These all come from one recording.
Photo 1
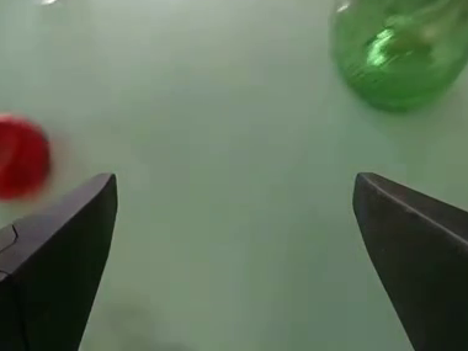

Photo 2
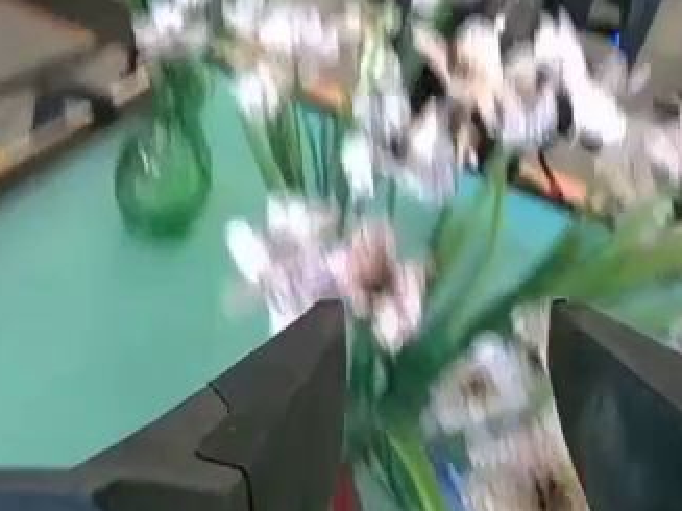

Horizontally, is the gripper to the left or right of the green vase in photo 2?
right

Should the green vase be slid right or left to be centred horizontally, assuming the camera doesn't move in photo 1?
left

